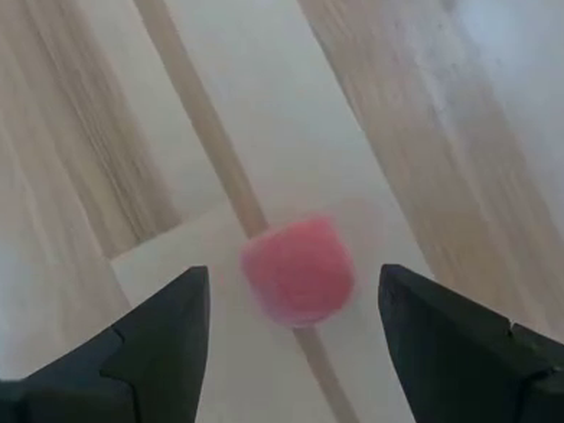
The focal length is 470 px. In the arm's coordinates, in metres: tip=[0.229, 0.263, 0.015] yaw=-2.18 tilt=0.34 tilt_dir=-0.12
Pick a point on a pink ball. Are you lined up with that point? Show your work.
Pink ball: pixel (296, 257)
Where the gripper would land: (302, 264)
Gap right in the picture ≈ -0.002 m
Gap up in the picture ≈ 0.001 m
Picture right, in the arm's axes = (cos(yaw), sin(yaw)) = (cos(-2.18), sin(-2.18)) = (-0.572, -0.820)
Picture up, in the arm's axes = (-sin(yaw), cos(yaw)) = (0.820, -0.572)
Move = gap right · picture right + gap up · picture up = -0.002 · (-0.572, -0.820) + 0.001 · (0.820, -0.572) = (0.002, 0.001) m
Goal = tip + move = (0.229, 0.263) + (0.002, 0.001) = (0.231, 0.264) m
Distance to move = √(0.002² + 0.001²) = 0.002 m
Lined up (within 0.02 m)? 0.002 < 0.02, so yes
